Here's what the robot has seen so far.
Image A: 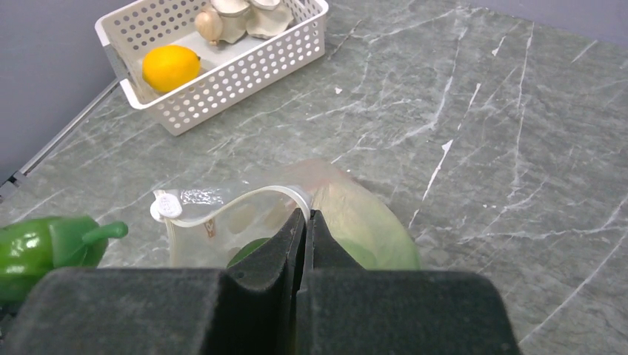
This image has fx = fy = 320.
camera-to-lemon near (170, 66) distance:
45.8 centimetres
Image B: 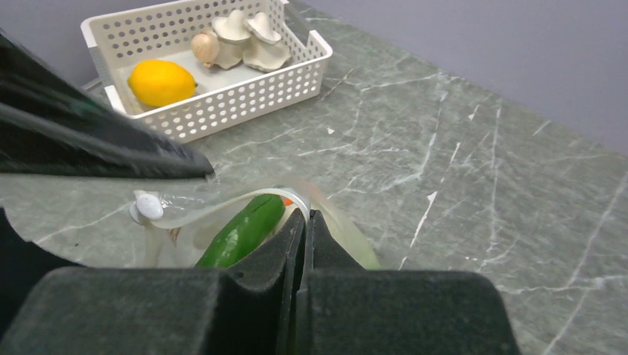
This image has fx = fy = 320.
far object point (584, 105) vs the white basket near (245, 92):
point (584, 105)
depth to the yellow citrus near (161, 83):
43.1 centimetres
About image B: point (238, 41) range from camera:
49.9 centimetres
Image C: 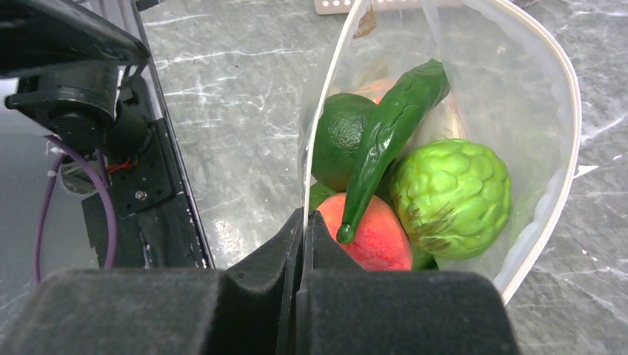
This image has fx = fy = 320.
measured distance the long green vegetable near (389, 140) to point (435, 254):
6.8 centimetres
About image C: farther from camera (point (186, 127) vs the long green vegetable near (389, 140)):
point (186, 127)
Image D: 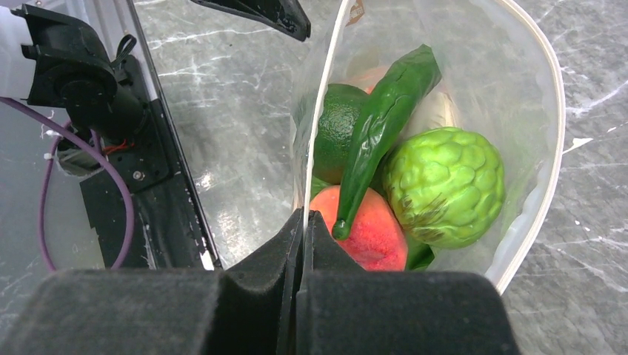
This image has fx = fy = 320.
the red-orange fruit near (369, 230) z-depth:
16.8 centimetres
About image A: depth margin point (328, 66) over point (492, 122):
6.7 centimetres
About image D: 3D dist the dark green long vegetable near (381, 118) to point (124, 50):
39.9 centimetres
